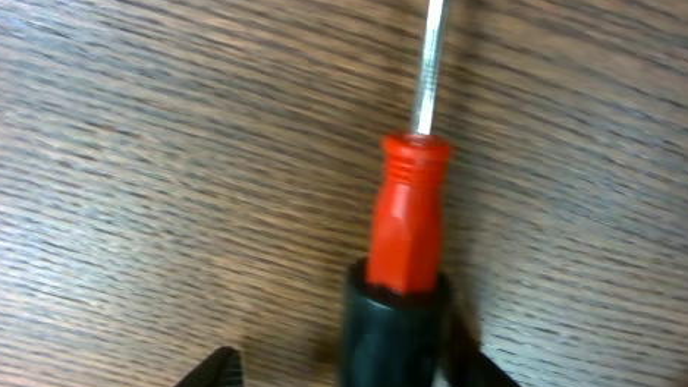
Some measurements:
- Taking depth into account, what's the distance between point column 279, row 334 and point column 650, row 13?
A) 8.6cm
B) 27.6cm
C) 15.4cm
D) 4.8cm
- A
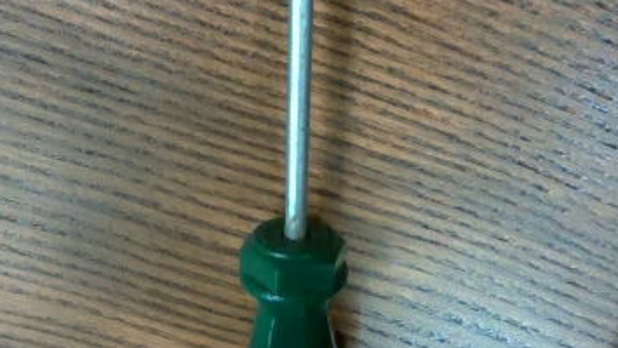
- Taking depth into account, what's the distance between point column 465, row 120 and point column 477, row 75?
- 0.7cm
